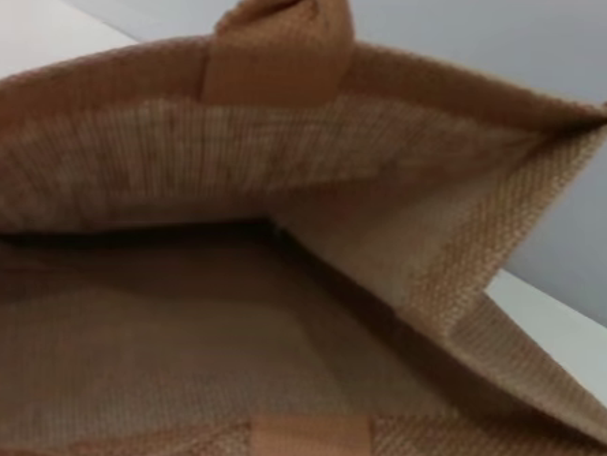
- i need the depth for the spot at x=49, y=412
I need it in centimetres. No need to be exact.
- roughly 31 cm
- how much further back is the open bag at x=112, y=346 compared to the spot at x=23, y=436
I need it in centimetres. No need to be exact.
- roughly 5 cm
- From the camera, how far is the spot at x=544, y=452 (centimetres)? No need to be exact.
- roughly 32 cm
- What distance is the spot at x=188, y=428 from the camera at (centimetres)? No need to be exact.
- roughly 31 cm
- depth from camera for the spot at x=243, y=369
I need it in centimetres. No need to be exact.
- roughly 35 cm
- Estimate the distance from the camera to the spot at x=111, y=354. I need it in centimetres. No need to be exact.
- roughly 35 cm
